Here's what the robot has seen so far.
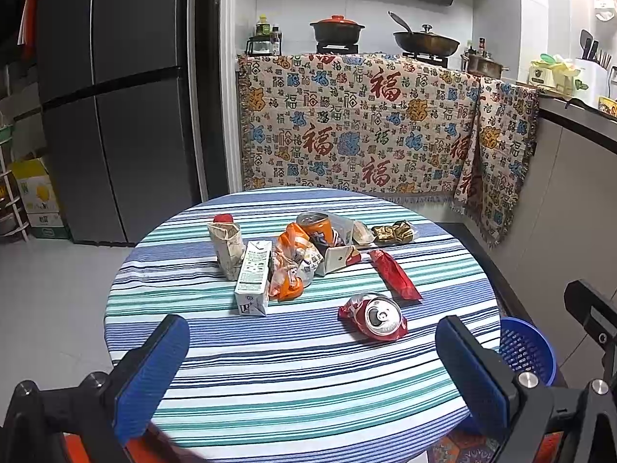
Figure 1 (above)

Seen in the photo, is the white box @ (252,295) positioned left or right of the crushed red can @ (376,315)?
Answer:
Left.
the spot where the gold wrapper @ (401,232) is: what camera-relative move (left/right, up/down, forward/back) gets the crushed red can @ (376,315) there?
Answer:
Right 3.5 inches / up 3.7 inches / forward 7.9 inches.
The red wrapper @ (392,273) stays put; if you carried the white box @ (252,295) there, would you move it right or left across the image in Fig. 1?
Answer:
Right.
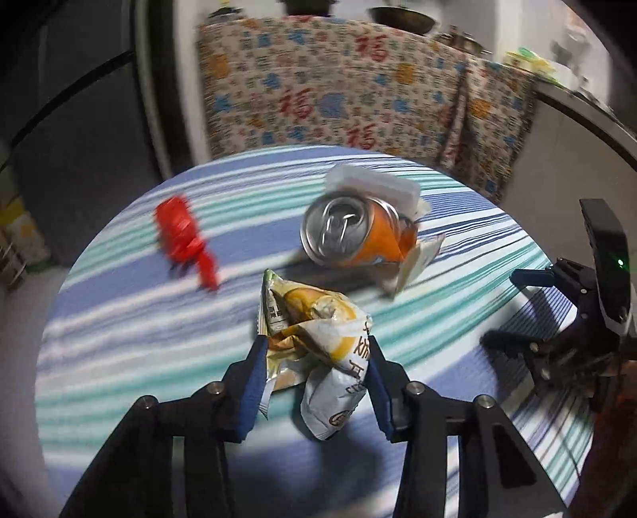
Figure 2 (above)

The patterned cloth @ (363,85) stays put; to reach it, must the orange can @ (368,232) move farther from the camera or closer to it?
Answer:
Farther.
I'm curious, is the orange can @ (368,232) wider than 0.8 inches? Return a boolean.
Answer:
True
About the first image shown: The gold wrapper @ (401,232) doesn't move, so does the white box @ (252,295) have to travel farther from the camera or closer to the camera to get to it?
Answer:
Farther.
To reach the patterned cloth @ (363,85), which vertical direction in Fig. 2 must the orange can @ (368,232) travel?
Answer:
Up.
